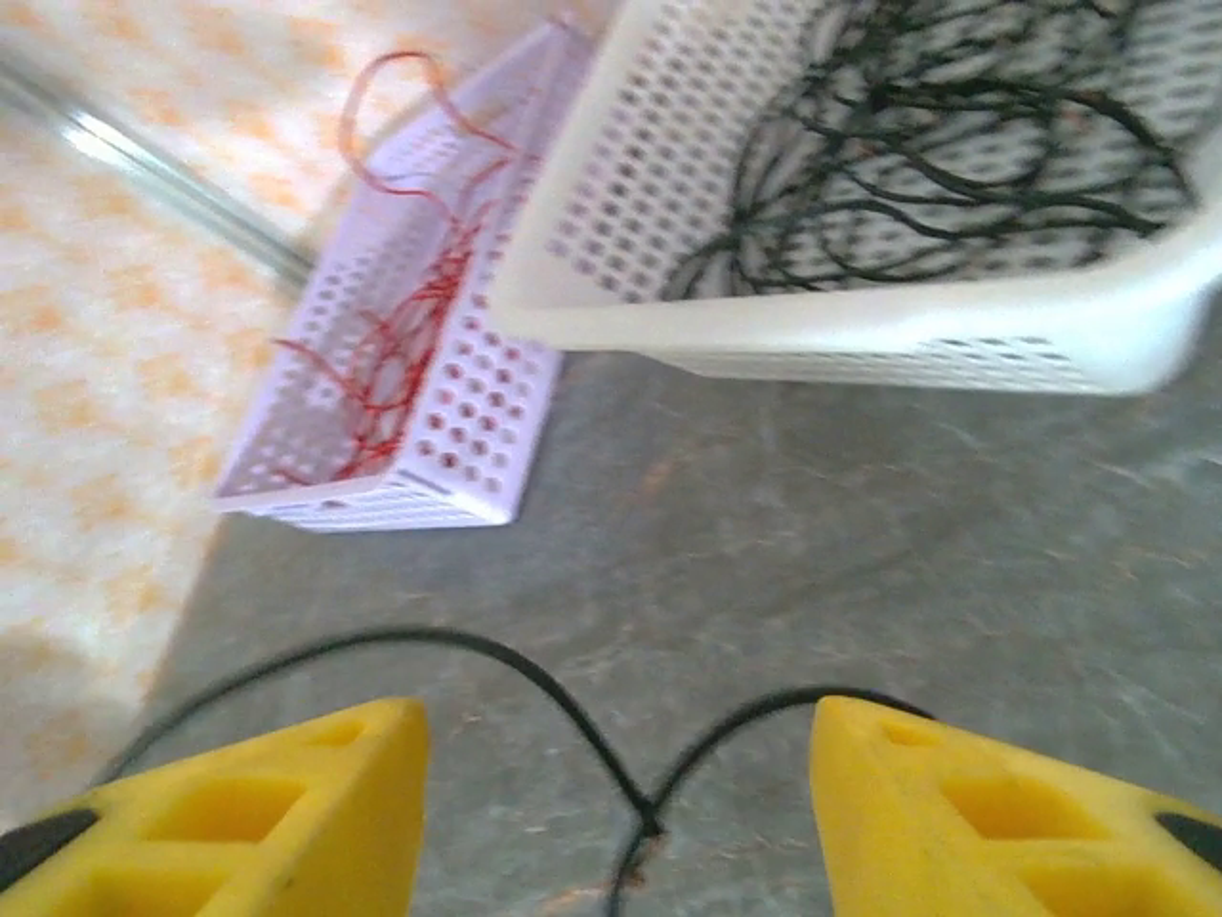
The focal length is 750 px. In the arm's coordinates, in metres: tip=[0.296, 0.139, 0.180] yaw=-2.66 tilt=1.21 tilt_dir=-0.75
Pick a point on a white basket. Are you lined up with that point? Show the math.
White basket: at (634, 186)
Spot straight below the gripper: (1037, 865)
Error right in the picture ≈ -0.068 m
Error up in the picture ≈ 0.277 m
Picture right, in the arm's axes = (cos(yaw), sin(yaw)) = (cos(-2.66), sin(-2.66)) = (-0.886, -0.463)
Picture up, in the arm's axes = (-sin(yaw), cos(yaw)) = (0.463, -0.886)
Move = error right × picture right + error up × picture up = -0.068 × (-0.886, -0.463) + 0.277 × (0.463, -0.886) = (0.188, -0.214) m
Target = tip + move = (0.296, 0.139) + (0.188, -0.214) = (0.484, -0.075) m
Length of the move = √(0.188² + (-0.214)²) = 0.285 m
Lined up (within 0.02 m)? 0.285 ≥ 0.02, so no
